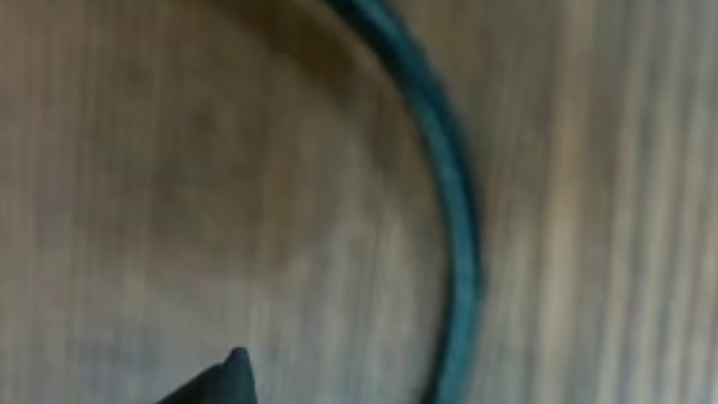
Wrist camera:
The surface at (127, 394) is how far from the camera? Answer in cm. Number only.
12.6
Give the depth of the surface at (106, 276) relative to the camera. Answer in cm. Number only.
12.2
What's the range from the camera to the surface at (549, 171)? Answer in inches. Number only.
4.5
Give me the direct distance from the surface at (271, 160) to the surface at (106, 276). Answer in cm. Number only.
2.7
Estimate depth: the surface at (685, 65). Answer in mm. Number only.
110
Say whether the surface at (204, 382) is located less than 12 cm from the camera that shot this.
yes
